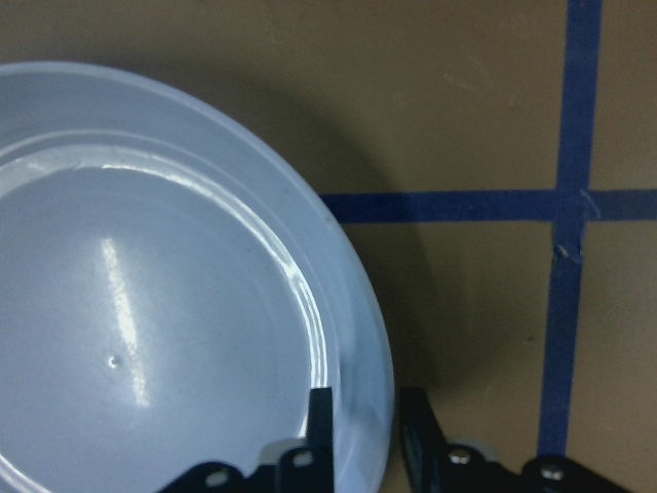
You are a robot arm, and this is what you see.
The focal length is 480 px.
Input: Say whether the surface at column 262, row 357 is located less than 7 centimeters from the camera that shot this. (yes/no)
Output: No.
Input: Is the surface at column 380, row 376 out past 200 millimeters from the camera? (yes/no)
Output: No.
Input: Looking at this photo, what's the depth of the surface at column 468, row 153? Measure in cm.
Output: I'd estimate 15.1 centimeters.
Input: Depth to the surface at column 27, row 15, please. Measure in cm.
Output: I'd say 15.5 centimeters.
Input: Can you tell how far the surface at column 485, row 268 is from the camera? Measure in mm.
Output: Its depth is about 158 millimeters.
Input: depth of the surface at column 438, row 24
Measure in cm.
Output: It's roughly 14.4 centimeters from the lens.
